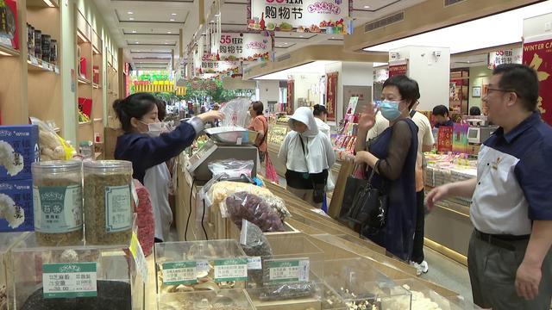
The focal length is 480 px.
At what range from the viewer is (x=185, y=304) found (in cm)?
154

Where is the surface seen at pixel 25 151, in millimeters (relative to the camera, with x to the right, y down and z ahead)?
(-741, -9, 1426)

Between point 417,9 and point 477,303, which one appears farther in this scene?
point 417,9

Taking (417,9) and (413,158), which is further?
(417,9)

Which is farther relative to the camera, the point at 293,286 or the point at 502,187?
the point at 502,187

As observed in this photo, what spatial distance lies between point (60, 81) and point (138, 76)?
76.1 ft

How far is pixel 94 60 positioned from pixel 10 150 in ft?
25.4

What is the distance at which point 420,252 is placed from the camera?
4969mm

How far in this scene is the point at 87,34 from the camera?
7121 millimetres

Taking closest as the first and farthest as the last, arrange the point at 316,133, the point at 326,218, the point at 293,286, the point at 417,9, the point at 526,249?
the point at 293,286 → the point at 526,249 → the point at 326,218 → the point at 316,133 → the point at 417,9

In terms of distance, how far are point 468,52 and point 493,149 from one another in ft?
32.5

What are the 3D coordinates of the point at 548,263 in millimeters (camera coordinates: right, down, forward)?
(1397, 556, 2475)

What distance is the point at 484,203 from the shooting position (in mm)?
2459

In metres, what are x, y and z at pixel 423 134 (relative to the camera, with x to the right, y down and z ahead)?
(1.58, -0.22, 5.14)

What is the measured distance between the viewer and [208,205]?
2.54 m

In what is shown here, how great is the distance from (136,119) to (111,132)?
19.5 ft

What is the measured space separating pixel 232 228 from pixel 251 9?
479 centimetres

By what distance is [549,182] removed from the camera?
7.23ft

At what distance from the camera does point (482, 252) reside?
254 cm

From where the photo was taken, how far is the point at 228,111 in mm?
3691

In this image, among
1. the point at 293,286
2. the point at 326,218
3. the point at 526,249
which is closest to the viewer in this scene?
the point at 293,286

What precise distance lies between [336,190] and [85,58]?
512 centimetres

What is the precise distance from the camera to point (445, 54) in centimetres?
975
